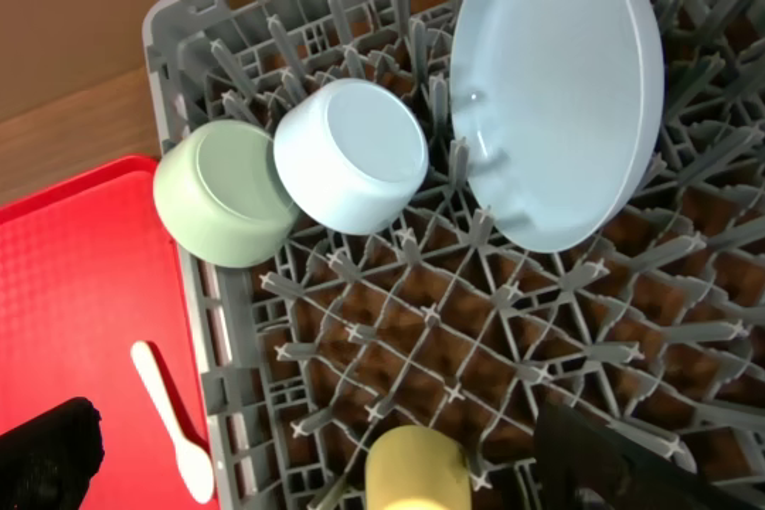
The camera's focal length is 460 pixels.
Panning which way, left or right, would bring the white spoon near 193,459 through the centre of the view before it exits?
left

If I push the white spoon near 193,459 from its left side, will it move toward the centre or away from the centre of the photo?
toward the centre

